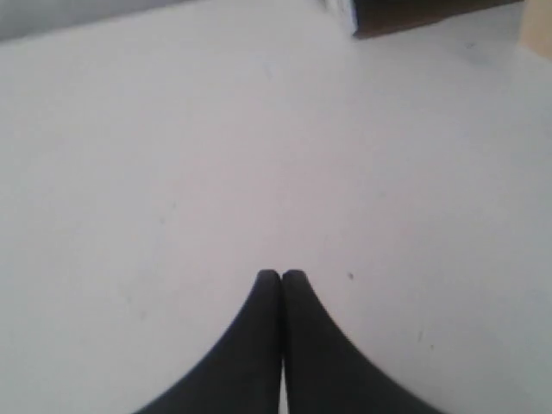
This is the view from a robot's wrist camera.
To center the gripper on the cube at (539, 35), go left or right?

Right.

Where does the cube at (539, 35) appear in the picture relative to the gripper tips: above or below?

Above.

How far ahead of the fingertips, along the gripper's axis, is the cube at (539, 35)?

Approx. 0.34 metres.

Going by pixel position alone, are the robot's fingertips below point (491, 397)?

No.

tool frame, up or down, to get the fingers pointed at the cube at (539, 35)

Up.

